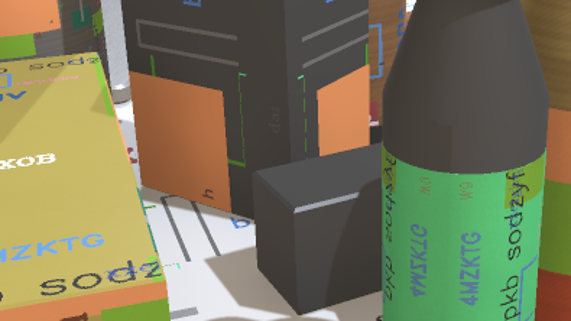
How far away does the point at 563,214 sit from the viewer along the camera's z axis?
0.27 metres

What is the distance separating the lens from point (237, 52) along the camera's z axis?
0.38 metres

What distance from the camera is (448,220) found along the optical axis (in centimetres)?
24.7

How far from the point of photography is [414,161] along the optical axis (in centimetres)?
24.6

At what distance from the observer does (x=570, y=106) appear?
26.0cm

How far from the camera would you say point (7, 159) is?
0.31m

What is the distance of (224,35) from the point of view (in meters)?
0.38
